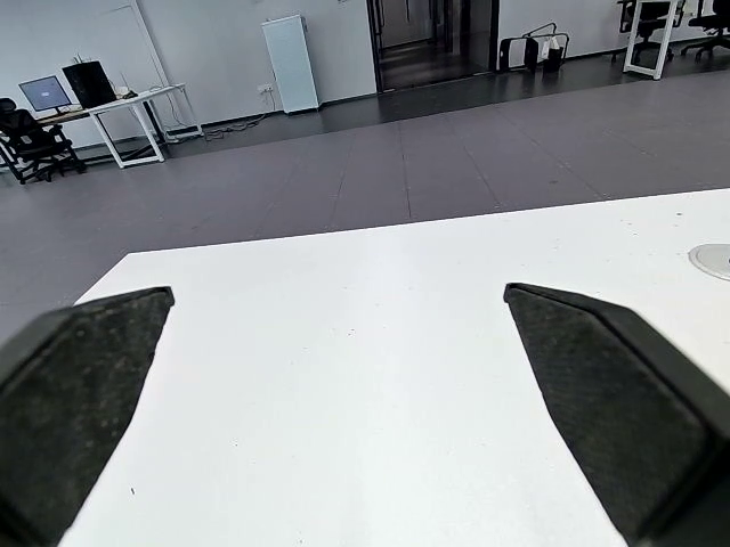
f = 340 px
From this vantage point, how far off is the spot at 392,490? The spot at 392,490 sits about 21.1 cm away.
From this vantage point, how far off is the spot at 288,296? The spot at 288,296 sits about 41.3 cm away.
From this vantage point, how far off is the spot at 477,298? The spot at 477,298 sits about 34.8 cm away.
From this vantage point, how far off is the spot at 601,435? The spot at 601,435 sits about 6.4 cm away.
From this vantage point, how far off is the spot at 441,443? The spot at 441,443 sits about 22.9 cm away.
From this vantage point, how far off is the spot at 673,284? The spot at 673,284 sits about 31.4 cm away.
